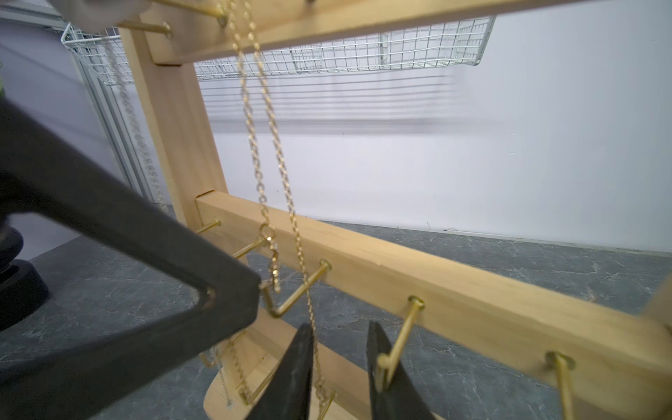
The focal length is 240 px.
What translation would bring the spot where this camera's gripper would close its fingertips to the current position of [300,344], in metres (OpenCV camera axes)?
(-0.013, -0.006, -0.016)

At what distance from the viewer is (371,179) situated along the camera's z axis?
472 millimetres

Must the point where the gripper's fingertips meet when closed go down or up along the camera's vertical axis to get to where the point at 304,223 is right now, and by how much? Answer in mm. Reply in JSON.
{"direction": "up", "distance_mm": 43}

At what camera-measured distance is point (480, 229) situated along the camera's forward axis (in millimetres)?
451

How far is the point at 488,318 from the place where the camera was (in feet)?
0.213

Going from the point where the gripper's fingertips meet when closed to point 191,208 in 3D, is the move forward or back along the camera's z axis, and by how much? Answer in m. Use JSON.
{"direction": "forward", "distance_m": 0.035}

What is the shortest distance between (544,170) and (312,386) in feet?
1.511

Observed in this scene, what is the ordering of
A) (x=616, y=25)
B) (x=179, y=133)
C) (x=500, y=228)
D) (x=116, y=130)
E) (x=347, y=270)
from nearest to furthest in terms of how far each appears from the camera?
1. (x=347, y=270)
2. (x=179, y=133)
3. (x=616, y=25)
4. (x=500, y=228)
5. (x=116, y=130)

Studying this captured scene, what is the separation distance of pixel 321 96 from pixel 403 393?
45.0 centimetres

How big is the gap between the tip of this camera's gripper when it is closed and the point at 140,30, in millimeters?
143

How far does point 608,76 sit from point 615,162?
4.76 inches

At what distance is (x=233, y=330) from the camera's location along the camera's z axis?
0.238ft

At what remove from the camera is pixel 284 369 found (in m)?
0.069

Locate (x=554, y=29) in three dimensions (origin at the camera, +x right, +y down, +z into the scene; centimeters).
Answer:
(29.9, -22.5, 32.3)

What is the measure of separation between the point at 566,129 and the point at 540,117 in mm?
41

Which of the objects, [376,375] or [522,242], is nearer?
[376,375]

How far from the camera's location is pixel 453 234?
42.9cm

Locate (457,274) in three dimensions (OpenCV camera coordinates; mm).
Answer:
(37, 20, 73)

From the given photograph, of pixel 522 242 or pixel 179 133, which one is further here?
pixel 522 242

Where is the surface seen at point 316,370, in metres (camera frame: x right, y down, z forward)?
(-0.012, 0.091, 0.138)

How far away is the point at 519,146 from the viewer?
385 millimetres

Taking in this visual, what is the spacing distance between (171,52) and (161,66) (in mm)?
16

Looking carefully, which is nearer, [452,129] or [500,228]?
[452,129]

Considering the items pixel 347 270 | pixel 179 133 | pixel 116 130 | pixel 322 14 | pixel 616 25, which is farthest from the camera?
pixel 116 130

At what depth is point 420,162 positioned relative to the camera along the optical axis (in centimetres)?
43.7

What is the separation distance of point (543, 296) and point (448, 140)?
0.395 meters

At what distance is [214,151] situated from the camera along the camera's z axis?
0.453 ft
